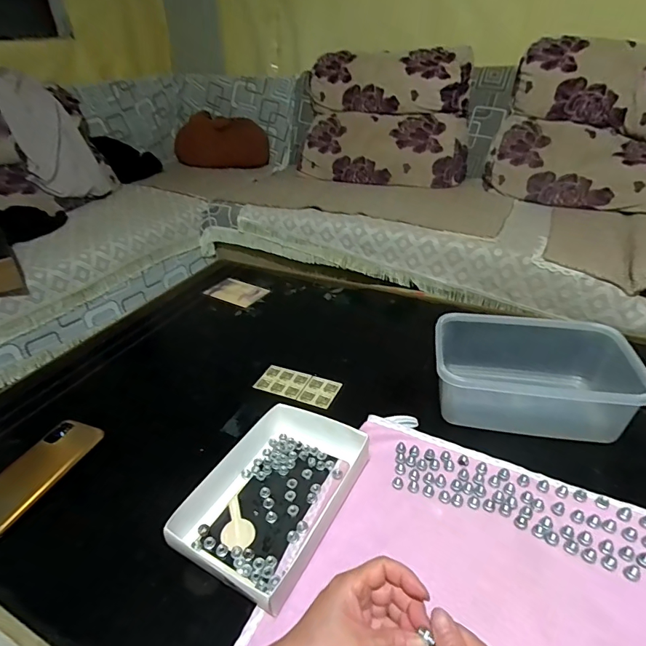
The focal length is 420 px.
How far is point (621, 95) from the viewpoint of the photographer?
1.366 meters

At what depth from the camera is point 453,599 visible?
1.209ft

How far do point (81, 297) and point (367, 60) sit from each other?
1325 millimetres

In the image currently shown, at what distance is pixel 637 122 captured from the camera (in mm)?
1375

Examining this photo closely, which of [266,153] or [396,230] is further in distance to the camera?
[266,153]

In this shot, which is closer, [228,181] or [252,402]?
[252,402]

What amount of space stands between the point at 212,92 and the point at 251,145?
336 mm

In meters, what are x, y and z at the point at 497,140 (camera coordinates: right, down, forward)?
(0.649, -0.678, 1.606)

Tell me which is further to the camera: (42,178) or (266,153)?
(266,153)

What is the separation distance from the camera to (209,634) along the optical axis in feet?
1.169

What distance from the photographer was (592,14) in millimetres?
1624

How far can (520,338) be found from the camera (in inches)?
24.53

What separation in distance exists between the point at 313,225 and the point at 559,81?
913mm

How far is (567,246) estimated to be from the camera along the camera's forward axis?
1.179m

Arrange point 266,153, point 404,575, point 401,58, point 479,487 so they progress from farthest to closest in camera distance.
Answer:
1. point 266,153
2. point 401,58
3. point 479,487
4. point 404,575

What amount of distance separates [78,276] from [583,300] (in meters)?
1.313

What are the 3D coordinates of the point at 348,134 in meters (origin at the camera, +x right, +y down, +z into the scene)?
(0.094, -0.717, 1.639)

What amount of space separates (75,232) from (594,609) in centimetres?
130.9

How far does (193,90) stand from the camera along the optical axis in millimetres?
1880

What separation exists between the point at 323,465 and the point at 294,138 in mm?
1681

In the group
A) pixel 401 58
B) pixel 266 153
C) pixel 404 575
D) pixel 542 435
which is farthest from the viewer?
pixel 266 153

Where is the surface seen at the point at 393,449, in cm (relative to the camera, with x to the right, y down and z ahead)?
(8.7, 15.7, 51.9)

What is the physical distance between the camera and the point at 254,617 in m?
0.366
